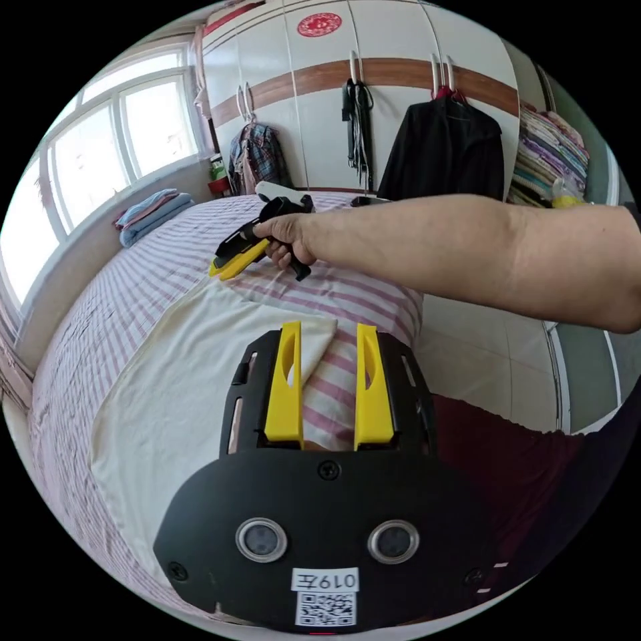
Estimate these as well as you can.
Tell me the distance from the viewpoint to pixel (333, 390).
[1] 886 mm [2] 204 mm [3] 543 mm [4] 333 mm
[4] 333 mm
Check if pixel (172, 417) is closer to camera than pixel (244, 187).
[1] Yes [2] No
[1] Yes
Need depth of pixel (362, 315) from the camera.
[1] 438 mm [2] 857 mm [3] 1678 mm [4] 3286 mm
[1] 438 mm
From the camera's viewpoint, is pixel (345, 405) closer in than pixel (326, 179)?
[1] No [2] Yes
[2] Yes
